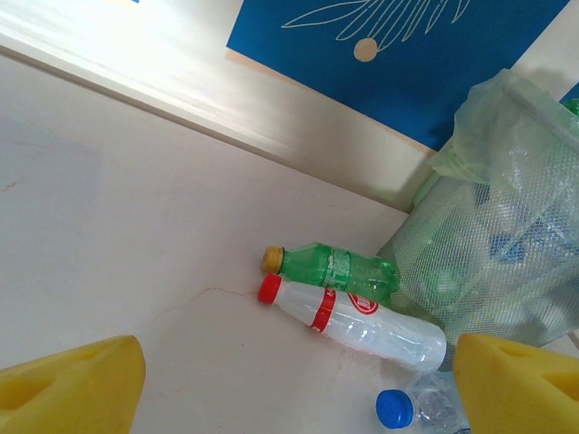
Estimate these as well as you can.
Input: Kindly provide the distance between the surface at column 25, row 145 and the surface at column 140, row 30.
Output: 23.0 cm
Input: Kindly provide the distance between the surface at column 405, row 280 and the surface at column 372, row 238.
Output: 15.8 cm
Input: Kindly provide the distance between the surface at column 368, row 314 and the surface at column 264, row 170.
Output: 30.1 cm
